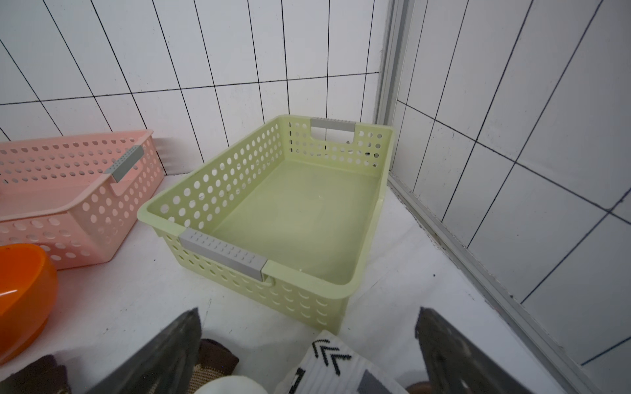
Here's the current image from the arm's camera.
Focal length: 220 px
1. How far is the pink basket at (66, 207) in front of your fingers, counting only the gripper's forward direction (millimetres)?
120 millimetres
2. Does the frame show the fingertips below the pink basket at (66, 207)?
yes
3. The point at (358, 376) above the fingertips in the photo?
no
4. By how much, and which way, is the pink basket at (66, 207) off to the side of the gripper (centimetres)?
left by 23.1 centimetres
